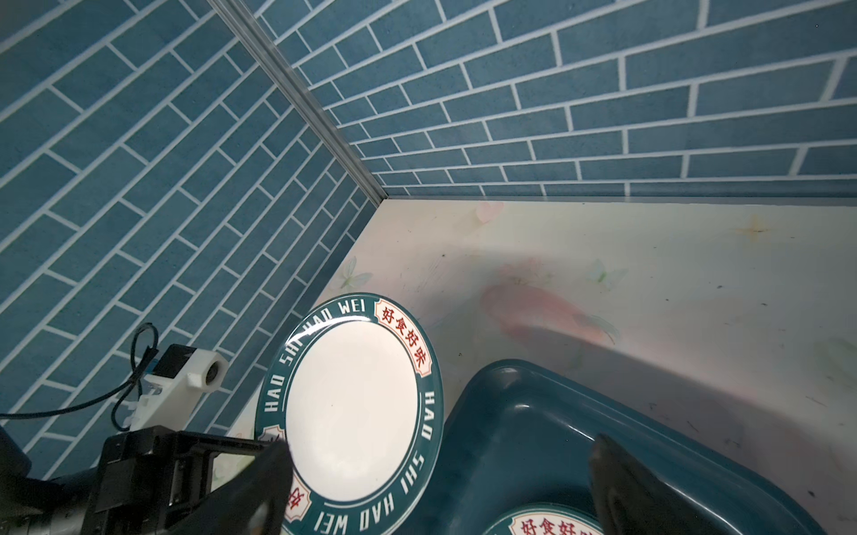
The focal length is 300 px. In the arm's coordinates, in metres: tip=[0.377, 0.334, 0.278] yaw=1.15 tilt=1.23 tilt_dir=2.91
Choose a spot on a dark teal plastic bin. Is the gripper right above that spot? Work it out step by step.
Dark teal plastic bin: pixel (534, 440)
Going straight down, the gripper lands at: (562, 517)
Offset right in the image ~ -0.018 m
Offset up in the image ~ 0.064 m
Image right, in the arm's axes = (cos(yaw), sin(yaw)) = (cos(1.15), sin(1.15)) = (0.408, 0.913)
Image up, in the arm's axes = (-sin(yaw), cos(yaw)) = (-0.913, 0.408)
Move = offset right * image right + offset up * image up = -0.018 * (0.408, 0.913) + 0.064 * (-0.913, 0.408) = (-0.066, 0.010) m
Goal = tip + move = (0.377, 0.334) + (-0.066, 0.010) = (0.311, 0.344) m
Distance to move = sqrt((-0.066)**2 + 0.010**2) = 0.067 m
Lined up (within 0.02 m)? 0.067 >= 0.02, so no
